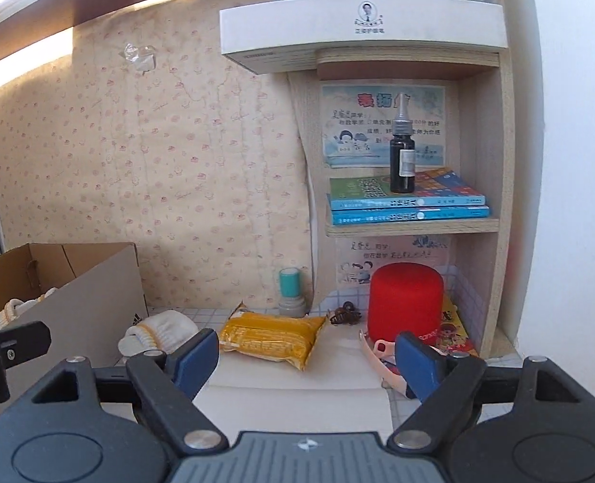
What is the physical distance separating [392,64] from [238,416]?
340mm

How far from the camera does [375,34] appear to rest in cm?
23.3

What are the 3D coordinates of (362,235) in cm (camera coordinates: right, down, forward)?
(5.6, -0.6, 30.5)

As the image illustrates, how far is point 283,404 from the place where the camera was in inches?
11.93

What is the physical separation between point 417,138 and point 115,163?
1.303ft

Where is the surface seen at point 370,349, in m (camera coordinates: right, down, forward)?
(0.072, 0.107, 0.336)

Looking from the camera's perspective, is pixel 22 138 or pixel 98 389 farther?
pixel 22 138

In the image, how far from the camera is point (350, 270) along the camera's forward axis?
1.441 feet

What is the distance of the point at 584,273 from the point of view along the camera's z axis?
236 millimetres

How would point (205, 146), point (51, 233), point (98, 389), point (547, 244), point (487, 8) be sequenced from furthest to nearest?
point (51, 233), point (205, 146), point (547, 244), point (487, 8), point (98, 389)

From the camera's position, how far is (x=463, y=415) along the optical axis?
0.064 metres

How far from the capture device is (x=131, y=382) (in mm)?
80

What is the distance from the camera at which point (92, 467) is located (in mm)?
42

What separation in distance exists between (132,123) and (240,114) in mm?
154

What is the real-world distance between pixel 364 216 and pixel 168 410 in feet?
0.836

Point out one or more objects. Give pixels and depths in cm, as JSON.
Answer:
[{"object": "dark bottle", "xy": [403, 162], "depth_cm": 31.0}, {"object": "rolled white sock", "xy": [160, 329], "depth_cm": 37.0}, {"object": "red cylinder", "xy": [406, 307], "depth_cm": 32.2}, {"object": "teal-topped stamp", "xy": [292, 293], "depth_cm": 45.8}, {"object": "cardboard box", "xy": [113, 284], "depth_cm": 37.6}, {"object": "brown hair clip", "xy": [345, 315], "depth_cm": 43.3}]

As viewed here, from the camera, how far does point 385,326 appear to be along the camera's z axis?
1.108ft
